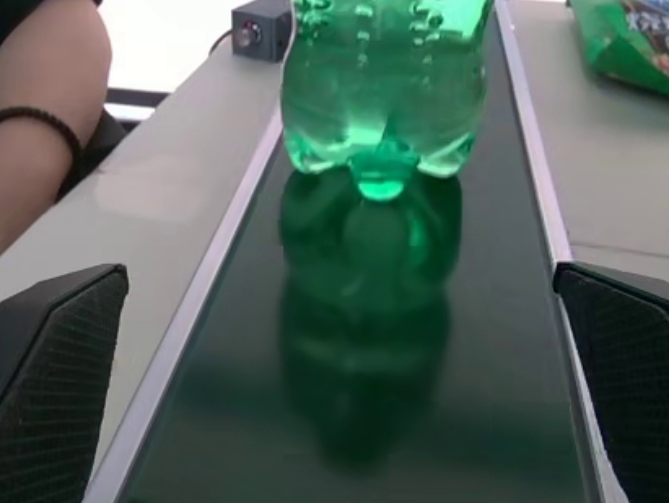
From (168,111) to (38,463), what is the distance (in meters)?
0.338

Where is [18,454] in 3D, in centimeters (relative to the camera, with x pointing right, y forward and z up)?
(-3.2, 6.3, -2.0)

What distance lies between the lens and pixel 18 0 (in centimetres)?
52.0

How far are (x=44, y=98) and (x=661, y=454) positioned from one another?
1.534 feet

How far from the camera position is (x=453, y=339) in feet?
0.478

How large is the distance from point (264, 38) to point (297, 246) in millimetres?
311

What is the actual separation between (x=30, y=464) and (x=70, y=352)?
0.016 m

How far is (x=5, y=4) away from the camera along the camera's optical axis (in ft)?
1.682

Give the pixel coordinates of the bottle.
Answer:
(381,43)

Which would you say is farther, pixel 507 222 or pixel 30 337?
pixel 507 222

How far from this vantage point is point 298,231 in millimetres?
179

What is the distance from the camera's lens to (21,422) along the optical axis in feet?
0.208

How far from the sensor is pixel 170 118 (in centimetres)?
37.2

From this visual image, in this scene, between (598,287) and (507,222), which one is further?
(507,222)

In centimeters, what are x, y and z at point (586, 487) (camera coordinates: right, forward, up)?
(4.3, 11.5, -4.0)

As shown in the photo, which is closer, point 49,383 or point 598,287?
point 49,383

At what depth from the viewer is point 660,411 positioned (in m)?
0.079

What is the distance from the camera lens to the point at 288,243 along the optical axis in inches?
6.86
